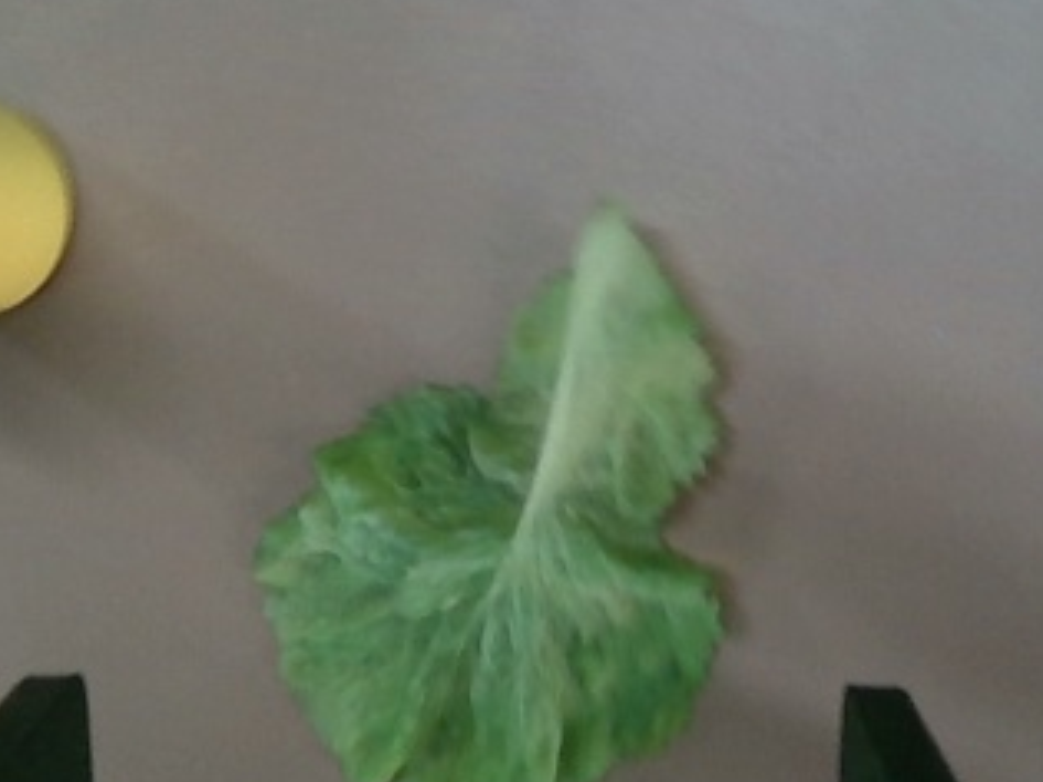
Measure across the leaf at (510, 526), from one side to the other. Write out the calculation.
Physical size ~ 11.2 cm
Edges: (401, 398), (680, 726)
Apparent size = sqrt((680 - 401)**2 + (726 - 398)**2) = 431 px
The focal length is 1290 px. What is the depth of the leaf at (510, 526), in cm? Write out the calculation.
Depth = focal length * physical size / apparent size = 1290 * 11.2 / 431 = 33.5 cm
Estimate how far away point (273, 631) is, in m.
0.365
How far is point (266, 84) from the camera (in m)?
0.359
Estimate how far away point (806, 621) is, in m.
0.322
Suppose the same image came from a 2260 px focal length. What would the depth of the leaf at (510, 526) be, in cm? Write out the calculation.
Depth = focal length * physical size / apparent size = 2260 * 11.2 / 431 = 58.7 cm
